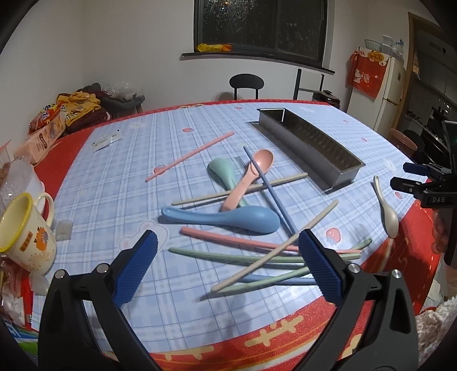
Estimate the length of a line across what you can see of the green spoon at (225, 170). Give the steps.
True span ≈ 4.0 cm
Endpoints: (216, 181), (232, 163)
Apparent span = √((232 - 216)² + (181 - 163)²) = 24 px
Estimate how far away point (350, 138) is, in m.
0.44
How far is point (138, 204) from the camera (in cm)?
23.0
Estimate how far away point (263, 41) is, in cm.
114.2
